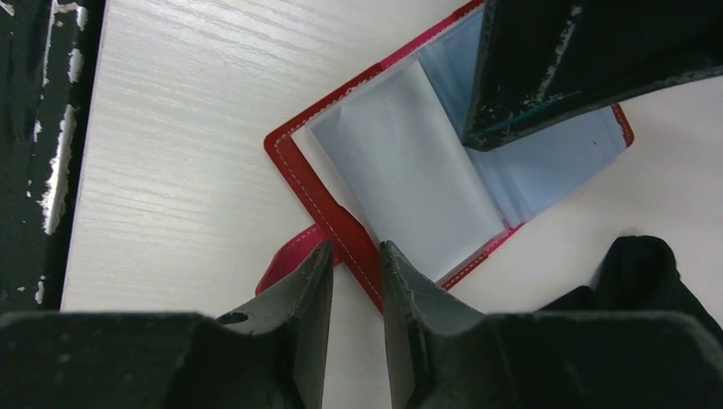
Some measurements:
Query: If I pad the canvas so the black cloth at (641, 285) ends up centred, which side needs the extra padding, left or right?
Result: right
Query: Is the black cloth at (641, 285)'s pixel x-coordinate greater than half the image width?
Result: yes
